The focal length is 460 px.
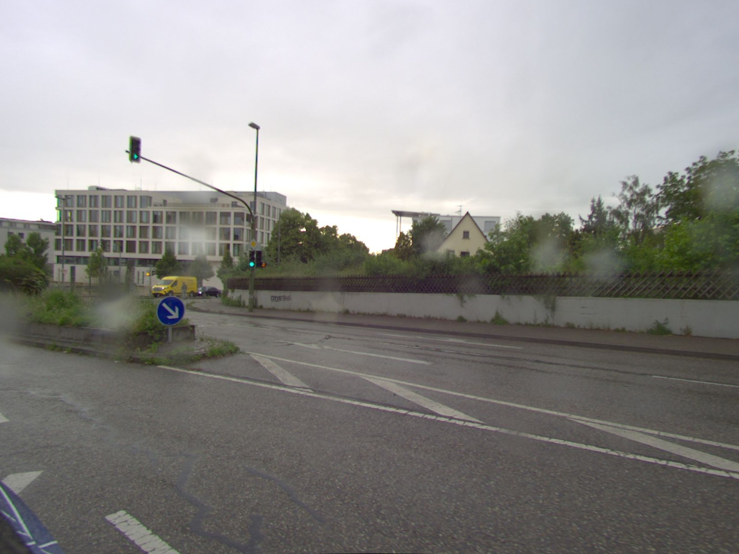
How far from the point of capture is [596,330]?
1331 cm

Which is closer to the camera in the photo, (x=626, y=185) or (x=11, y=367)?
(x=11, y=367)

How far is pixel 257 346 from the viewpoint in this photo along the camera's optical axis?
1065 cm

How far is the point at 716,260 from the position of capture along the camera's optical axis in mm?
12612

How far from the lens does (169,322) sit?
31.1 ft

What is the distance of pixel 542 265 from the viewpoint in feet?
53.1

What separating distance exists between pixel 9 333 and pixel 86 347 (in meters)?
4.38

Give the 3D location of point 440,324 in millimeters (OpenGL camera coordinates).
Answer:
(2582, -1662, -16666)

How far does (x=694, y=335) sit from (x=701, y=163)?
41110 millimetres

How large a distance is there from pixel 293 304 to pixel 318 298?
201cm

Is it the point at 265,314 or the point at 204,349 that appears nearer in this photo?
the point at 204,349

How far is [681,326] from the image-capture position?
467 inches

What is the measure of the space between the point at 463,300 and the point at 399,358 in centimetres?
381

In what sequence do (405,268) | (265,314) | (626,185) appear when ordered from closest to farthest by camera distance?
(405,268) < (265,314) < (626,185)

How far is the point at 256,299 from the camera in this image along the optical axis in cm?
2622

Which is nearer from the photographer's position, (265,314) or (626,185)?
(265,314)

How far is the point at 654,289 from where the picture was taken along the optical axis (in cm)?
1241

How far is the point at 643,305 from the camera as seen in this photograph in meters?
12.5

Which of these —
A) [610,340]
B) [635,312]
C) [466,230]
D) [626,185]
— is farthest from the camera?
[626,185]

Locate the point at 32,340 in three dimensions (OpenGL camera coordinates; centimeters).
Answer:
(-787, -146, -1087)

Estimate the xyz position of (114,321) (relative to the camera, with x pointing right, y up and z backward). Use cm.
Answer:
(-534, -91, -973)

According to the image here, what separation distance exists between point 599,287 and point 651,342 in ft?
8.49

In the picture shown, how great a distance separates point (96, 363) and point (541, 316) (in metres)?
12.0
